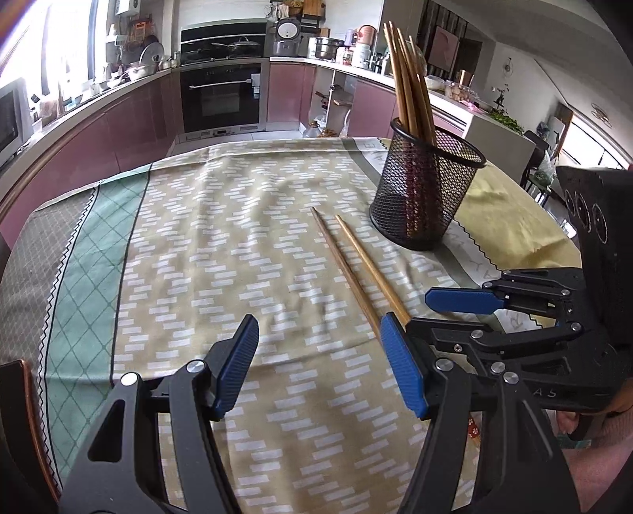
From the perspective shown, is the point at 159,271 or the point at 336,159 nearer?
the point at 159,271

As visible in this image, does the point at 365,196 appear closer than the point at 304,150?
Yes

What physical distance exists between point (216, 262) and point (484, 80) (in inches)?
202.88

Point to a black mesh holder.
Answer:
(423,190)

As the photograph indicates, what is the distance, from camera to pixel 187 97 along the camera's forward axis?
1638mm

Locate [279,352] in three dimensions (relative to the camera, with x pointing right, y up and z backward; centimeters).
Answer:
(-2.4, -5.8, -13.8)

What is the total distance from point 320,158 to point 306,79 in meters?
2.170

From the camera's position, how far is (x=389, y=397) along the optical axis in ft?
0.411

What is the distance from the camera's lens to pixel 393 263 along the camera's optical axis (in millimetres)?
200

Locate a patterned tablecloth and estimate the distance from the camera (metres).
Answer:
(237, 237), 0.197 metres

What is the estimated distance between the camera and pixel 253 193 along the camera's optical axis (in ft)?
0.784

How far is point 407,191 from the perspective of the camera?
0.186 metres

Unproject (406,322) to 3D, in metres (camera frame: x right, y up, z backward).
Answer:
(0.061, -0.046, -0.158)

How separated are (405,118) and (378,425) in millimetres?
235

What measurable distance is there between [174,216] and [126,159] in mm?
1126

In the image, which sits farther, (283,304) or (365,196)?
(365,196)

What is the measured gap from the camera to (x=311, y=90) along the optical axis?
183.9 centimetres

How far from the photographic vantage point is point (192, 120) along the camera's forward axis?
1.839 m

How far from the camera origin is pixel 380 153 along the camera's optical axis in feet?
1.130
